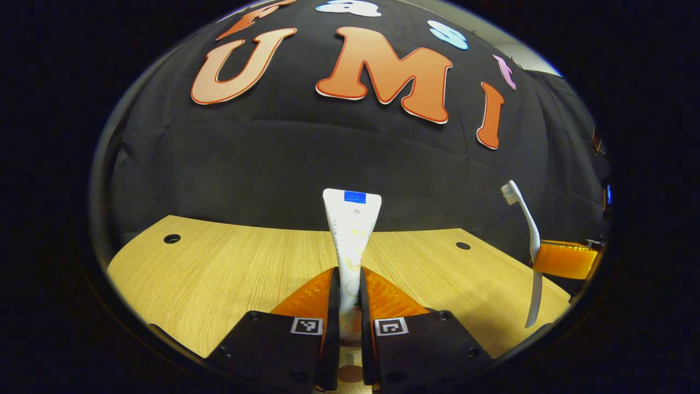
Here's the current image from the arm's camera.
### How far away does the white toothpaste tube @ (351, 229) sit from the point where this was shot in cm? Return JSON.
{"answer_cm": 13.4}

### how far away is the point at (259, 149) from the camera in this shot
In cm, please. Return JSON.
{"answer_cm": 33.8}

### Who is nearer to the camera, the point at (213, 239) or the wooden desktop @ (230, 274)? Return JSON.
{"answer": "wooden desktop @ (230, 274)"}

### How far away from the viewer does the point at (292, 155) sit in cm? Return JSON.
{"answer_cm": 36.2}

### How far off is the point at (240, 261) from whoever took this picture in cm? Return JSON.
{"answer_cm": 29.1}

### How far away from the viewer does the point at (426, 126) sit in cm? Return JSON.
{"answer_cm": 39.9}

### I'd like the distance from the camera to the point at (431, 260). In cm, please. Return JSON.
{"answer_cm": 39.5}

